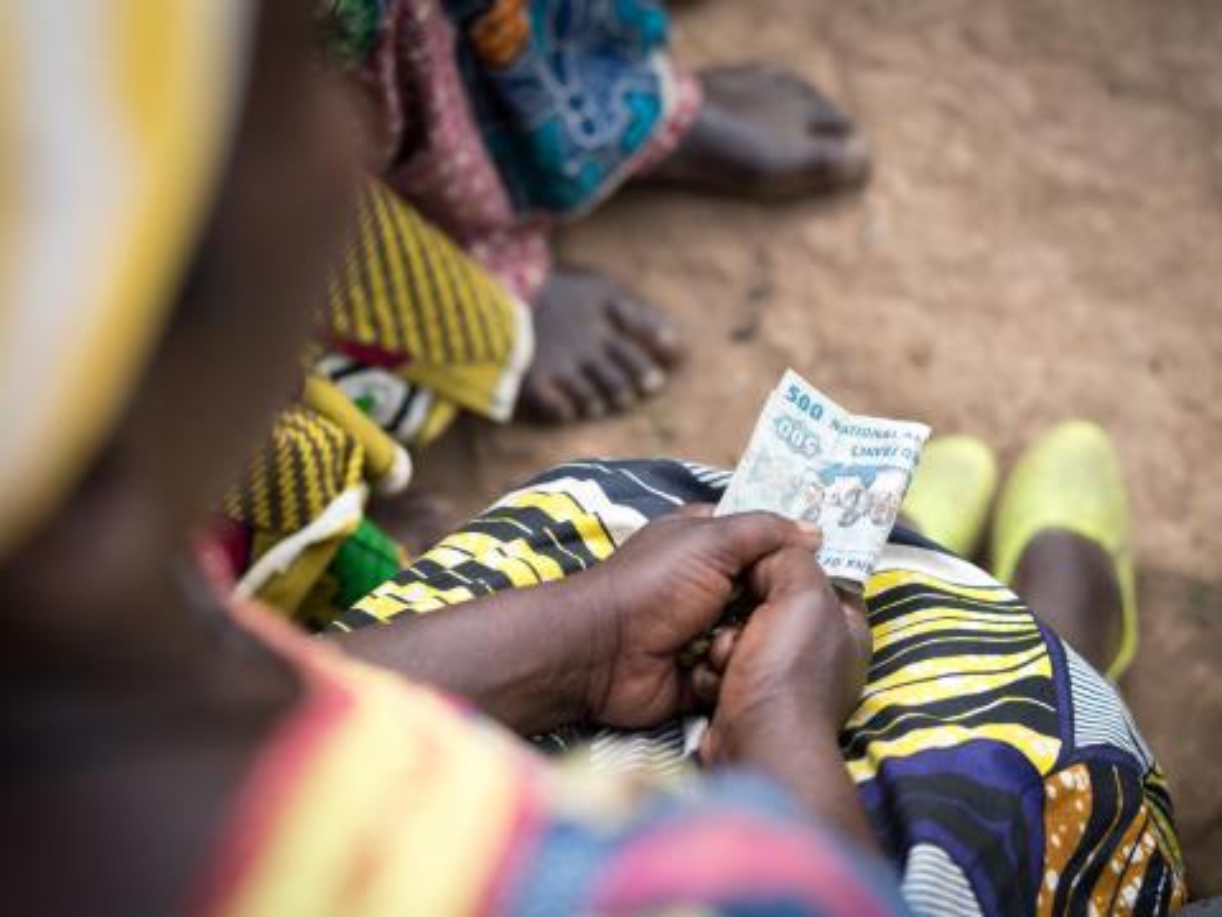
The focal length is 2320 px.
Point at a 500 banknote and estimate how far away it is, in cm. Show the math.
Pixel: (828, 475)
Edge pixels: (762, 411), (889, 533)
Size in pixels = √((889 - 762)² + (533 - 411)²) = 176 px
Actual size ≈ 10.1 cm
Depth = focal length · actual size / size in pixels = 2320 · 10.1 / 176 = 133.1 cm
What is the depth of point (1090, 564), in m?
1.60
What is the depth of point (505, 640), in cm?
122.4
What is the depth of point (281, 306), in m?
0.86
